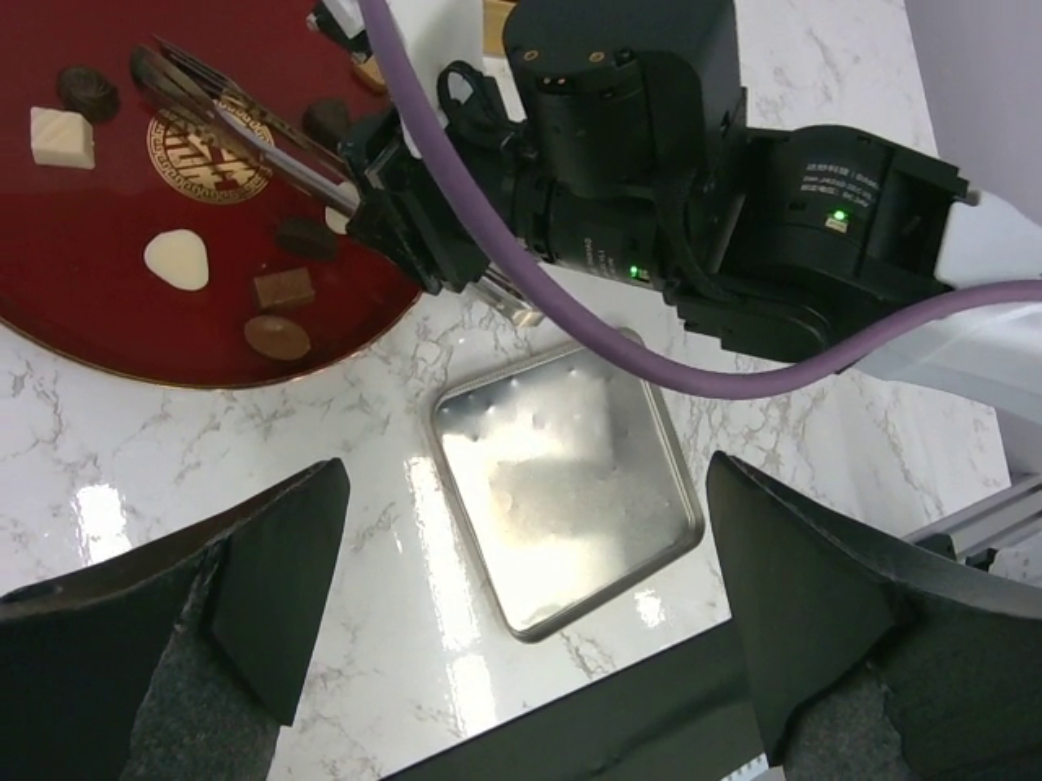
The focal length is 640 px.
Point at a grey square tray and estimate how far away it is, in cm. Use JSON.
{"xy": [562, 490], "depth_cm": 46.9}
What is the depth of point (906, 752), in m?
0.072
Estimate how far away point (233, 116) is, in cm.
39.2
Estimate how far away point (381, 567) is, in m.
0.408
